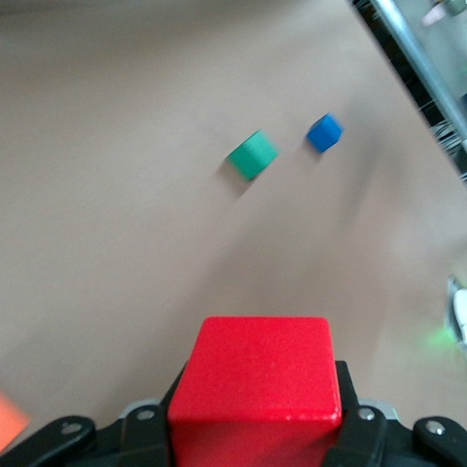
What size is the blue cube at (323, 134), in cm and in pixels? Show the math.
Physical span ~ 6.7 cm
Endpoints: (313, 145), (337, 121)
Span in pixels = sqrt((337 - 313)**2 + (145 - 121)**2) = 34 px
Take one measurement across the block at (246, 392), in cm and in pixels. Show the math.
Physical span ~ 4.7 cm
Endpoints: (176, 392), (339, 392)
Span in pixels = 339 - 176 = 163 px
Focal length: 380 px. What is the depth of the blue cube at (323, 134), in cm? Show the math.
Depth = focal length * physical span / span in pixels = 380 * 6.7 / 34 = 74.9 cm
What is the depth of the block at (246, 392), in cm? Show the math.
Depth = focal length * physical span / span in pixels = 380 * 4.7 / 163 = 11.0 cm
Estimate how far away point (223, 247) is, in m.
0.513
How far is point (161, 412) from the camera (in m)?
0.116
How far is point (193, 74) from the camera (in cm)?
59.9
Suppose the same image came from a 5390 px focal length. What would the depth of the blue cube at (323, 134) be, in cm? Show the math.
Depth = focal length * physical span / span in pixels = 5390 * 6.7 / 34 = 1062.1 cm
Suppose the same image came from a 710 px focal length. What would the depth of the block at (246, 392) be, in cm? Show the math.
Depth = focal length * physical span / span in pixels = 710 * 4.7 / 163 = 20.5 cm
